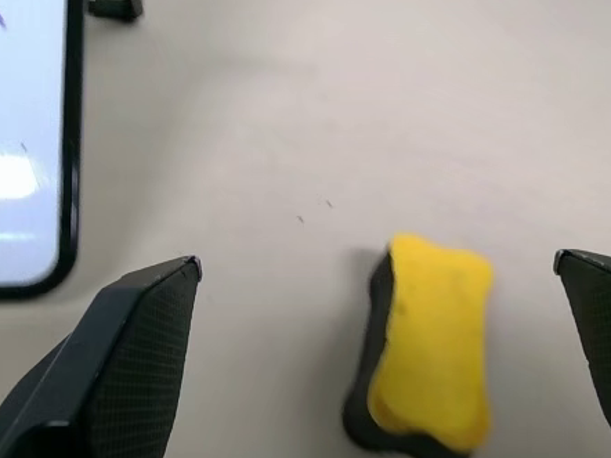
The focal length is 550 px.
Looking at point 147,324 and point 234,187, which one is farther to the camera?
point 234,187

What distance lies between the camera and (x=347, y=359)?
6.05 inches

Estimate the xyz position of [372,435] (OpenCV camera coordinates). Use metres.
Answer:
(0.016, 0.050, 0.132)

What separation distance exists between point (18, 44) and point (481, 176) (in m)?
0.171

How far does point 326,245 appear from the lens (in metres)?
0.184

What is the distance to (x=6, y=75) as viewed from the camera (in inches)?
5.84

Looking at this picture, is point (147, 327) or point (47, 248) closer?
point (147, 327)

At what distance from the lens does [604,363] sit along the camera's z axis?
0.281 ft

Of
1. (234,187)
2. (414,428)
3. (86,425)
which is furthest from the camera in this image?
(234,187)

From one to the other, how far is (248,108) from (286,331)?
0.352 feet

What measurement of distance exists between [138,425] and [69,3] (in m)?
0.130

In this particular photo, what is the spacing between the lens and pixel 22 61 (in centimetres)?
15.0

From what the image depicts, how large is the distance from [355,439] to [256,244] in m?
0.069

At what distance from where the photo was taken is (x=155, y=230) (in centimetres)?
17.1

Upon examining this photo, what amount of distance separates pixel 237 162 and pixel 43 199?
0.074m

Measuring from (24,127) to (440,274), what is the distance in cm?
12.1

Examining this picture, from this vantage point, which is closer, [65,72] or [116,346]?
[116,346]

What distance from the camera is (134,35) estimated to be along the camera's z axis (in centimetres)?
24.4

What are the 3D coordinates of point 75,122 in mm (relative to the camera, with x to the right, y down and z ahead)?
(-63, -29, 151)

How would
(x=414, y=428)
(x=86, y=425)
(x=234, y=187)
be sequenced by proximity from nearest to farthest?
(x=86, y=425), (x=414, y=428), (x=234, y=187)

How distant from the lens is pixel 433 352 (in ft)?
0.456

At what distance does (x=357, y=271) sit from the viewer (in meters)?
0.178

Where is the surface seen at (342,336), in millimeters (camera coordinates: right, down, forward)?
(11, 31, 158)
